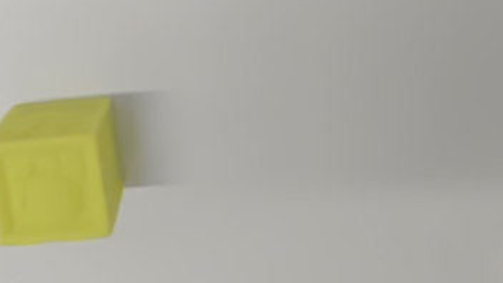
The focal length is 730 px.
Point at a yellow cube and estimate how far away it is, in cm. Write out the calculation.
Position in the image: (49, 154)
Edge pixels: (44, 103), (61, 240)
Size in the image = √((61 - 44)² + (240 - 103)²) = 138 px
Actual size ≈ 7.2 cm
Distance = focal length · actual size / size in the image = 730 · 7.2 / 138 = 38.1 cm
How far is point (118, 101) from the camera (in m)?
0.390
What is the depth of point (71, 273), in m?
0.418
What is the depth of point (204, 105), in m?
0.391
